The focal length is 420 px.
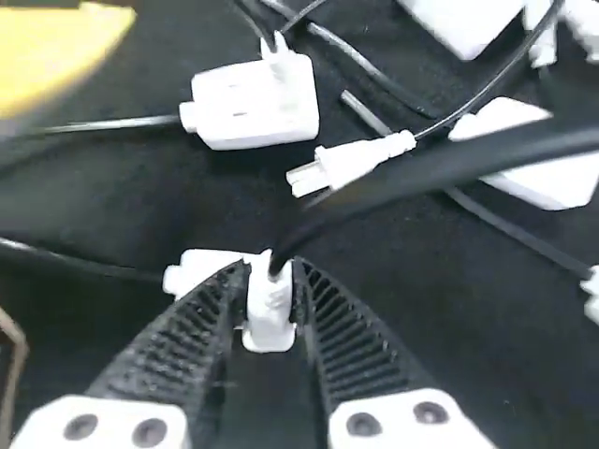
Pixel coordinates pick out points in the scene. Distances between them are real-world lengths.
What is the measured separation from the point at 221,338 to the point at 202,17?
15.8 centimetres

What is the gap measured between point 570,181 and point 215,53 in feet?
0.525

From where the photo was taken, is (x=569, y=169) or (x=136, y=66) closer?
(x=569, y=169)

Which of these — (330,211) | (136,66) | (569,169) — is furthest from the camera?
(136,66)

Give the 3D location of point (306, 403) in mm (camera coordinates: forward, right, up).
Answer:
(184, 5, -80)

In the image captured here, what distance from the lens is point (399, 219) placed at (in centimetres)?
18.8

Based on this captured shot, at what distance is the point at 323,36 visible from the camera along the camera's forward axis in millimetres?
193

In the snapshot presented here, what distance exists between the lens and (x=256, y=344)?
0.128 m

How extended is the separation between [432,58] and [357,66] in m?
0.034

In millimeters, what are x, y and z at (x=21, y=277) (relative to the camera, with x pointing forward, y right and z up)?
(192, -123, -27)

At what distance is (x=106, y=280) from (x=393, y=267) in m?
0.128

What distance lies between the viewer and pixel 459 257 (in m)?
0.186

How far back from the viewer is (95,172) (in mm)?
195

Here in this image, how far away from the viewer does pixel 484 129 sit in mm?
175

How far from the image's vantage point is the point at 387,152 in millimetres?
179

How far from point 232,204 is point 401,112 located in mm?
86

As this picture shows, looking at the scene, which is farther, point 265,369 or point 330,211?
point 265,369

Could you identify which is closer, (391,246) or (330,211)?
(330,211)

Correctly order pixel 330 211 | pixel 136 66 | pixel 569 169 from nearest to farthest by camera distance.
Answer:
pixel 330 211, pixel 569 169, pixel 136 66

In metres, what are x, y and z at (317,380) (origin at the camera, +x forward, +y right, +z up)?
(0.089, 0.005, -0.034)

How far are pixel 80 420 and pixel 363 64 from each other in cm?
17.0

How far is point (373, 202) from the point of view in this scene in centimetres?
7.3

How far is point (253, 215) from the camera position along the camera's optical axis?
0.190m
